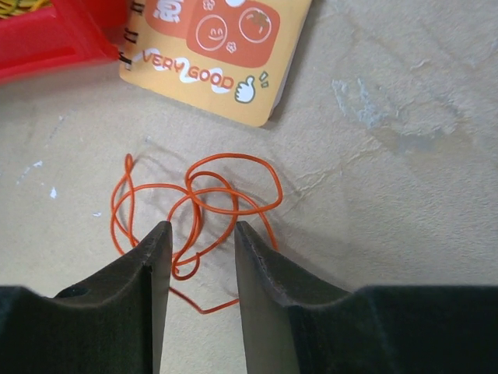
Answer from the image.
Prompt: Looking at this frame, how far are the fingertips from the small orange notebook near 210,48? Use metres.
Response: 0.078 metres

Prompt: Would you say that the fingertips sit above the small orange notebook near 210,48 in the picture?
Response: no

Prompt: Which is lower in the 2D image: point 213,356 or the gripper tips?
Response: point 213,356

